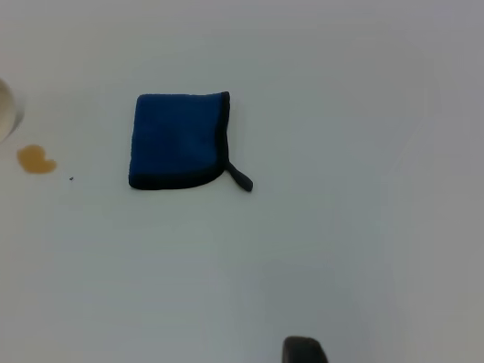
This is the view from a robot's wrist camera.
Prompt: In the camera view, which way is the stain at pixel (36,161) from the rag at pixel (178,140): left or right?
Response: Left.

Prompt: Looking at the gripper camera image, is the stain at pixel (36,161) narrower than 2 centimeters? Write 1 for yes and 0 for no.
Response: 0

